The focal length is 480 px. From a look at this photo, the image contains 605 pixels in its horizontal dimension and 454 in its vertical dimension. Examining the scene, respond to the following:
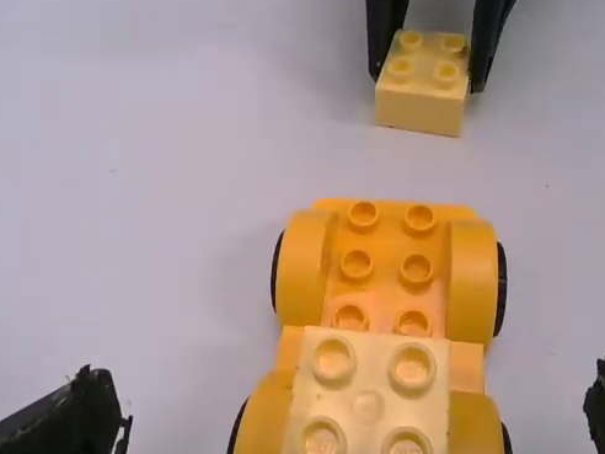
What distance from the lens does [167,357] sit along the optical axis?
15.0 centimetres

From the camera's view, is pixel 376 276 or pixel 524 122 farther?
pixel 524 122

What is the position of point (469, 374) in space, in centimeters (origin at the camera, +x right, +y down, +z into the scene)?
(4.0, 3.6, 11.3)

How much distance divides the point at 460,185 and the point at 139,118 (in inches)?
5.35

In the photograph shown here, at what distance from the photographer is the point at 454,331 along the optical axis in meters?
0.117

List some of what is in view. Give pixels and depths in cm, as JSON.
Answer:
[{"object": "pale yellow block", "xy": [368, 409], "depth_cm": 9.4}]

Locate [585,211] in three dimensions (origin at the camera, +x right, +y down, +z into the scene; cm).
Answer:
(9.5, -0.5, 15.3)

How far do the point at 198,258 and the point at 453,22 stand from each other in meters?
0.156

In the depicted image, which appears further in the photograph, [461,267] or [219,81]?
[219,81]

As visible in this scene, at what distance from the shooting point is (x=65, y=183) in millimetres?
196

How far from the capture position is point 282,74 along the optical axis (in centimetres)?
21.2

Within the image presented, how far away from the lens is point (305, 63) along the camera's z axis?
0.214 meters

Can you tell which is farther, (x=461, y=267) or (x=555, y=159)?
(x=555, y=159)

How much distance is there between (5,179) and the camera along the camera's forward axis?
202mm

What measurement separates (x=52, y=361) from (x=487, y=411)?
0.425 feet

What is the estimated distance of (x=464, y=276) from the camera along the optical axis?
0.375 ft

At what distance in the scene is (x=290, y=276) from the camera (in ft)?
0.409

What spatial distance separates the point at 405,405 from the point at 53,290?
12.9cm
